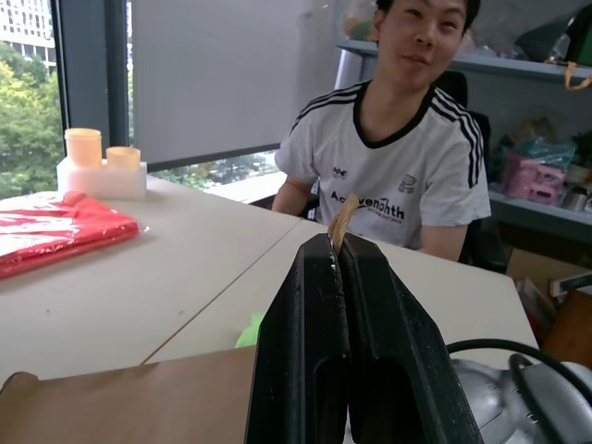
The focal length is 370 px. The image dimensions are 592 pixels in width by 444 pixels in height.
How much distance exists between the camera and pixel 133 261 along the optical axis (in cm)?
49.5

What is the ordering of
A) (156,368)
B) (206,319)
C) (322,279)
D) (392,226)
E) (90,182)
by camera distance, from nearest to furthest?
(322,279) < (156,368) < (206,319) < (90,182) < (392,226)

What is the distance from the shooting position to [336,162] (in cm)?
88.2

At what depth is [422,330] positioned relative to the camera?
6.5 centimetres

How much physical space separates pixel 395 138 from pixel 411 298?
0.77 m

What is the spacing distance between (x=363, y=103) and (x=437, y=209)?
0.29 metres

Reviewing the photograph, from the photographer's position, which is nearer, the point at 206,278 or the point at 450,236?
the point at 206,278

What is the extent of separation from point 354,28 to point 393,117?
21.56 inches

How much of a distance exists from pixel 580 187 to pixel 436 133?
3.231 feet

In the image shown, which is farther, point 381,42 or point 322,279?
point 381,42

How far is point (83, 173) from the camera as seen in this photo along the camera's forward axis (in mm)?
627

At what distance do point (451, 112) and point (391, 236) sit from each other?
304 millimetres

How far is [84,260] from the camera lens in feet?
1.57

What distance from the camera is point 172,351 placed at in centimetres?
35.4

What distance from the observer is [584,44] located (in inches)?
43.52

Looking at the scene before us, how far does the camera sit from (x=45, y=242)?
0.45 metres

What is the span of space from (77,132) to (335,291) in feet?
2.33

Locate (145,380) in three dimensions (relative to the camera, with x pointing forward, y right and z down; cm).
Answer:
(27.2, -11.2, 11.9)

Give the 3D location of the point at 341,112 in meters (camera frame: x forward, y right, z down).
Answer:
(0.847, 0.109, -0.256)

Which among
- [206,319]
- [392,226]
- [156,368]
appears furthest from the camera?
[392,226]

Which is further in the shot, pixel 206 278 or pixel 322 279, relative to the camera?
pixel 206 278

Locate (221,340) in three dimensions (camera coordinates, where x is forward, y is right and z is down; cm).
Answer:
(37.8, -7.6, 12.3)

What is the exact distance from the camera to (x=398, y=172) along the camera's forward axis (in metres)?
0.81
